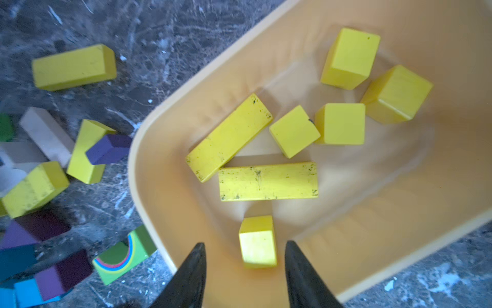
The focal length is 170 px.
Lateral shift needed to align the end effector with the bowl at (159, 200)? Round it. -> Left by 0.07 meters
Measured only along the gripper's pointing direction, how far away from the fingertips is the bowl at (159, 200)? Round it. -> 0.04 meters
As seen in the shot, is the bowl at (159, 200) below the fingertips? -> No
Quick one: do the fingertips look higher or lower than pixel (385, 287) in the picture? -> Higher
